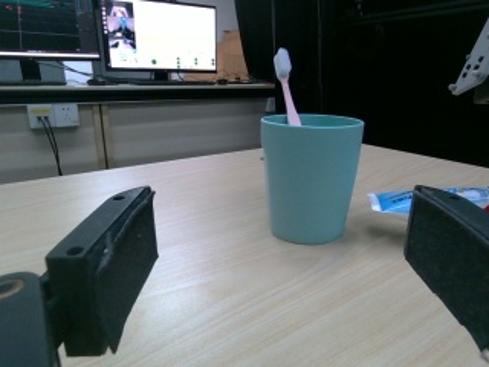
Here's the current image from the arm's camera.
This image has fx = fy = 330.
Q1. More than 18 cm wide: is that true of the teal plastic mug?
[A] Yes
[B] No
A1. B

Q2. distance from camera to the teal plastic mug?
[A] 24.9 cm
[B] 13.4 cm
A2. A

